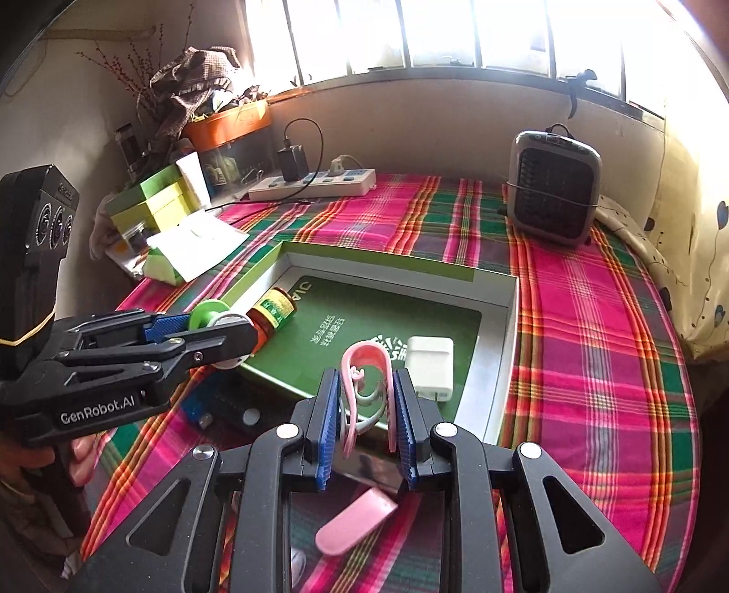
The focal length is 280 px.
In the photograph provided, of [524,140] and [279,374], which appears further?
[524,140]

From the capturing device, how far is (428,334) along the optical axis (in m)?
0.22

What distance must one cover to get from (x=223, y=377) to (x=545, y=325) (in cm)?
27.1

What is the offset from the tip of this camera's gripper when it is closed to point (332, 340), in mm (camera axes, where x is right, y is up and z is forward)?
(-26, 8, 100)

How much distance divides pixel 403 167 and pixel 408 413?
0.56 metres

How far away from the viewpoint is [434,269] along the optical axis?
0.23 m

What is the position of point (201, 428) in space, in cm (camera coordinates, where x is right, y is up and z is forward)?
(-12.9, -9.8, 18.3)

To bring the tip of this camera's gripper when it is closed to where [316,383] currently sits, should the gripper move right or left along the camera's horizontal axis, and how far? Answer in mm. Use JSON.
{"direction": "left", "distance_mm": 35}

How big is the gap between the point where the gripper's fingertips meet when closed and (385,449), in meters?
0.06

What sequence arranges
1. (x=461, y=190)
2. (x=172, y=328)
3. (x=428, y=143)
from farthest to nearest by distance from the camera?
(x=428, y=143), (x=461, y=190), (x=172, y=328)

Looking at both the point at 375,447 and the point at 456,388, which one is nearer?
the point at 375,447

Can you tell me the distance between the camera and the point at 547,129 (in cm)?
24.8

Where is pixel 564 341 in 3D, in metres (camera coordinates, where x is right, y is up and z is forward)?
(0.171, -0.030, 0.191)

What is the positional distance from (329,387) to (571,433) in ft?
0.56

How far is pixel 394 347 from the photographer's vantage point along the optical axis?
0.22 metres

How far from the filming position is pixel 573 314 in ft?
0.68

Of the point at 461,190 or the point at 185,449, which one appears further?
the point at 461,190

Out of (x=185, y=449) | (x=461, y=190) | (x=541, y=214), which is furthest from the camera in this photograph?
(x=461, y=190)

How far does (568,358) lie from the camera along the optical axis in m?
0.18

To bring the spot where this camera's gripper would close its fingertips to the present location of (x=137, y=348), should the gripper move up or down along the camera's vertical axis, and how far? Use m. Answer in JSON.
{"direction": "up", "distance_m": 0.018}

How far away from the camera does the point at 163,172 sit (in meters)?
0.50

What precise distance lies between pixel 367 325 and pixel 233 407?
126 mm

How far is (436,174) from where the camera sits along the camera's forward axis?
508 millimetres

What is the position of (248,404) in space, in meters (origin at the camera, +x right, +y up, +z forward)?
(-0.078, -0.067, 0.173)

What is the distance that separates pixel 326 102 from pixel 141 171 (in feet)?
1.91

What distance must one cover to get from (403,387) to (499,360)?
0.13 metres

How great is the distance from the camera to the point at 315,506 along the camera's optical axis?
0.14 m
